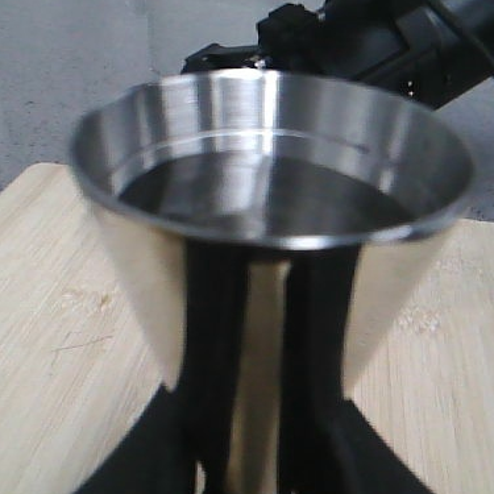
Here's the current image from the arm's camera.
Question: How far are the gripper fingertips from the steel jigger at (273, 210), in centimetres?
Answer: 4.0 cm.

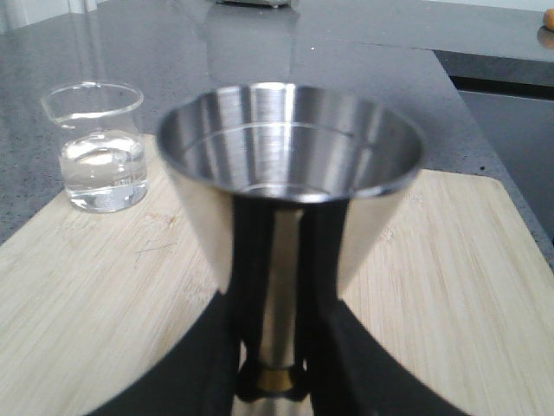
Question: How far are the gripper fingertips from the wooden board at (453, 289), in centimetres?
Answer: 12.9 cm.

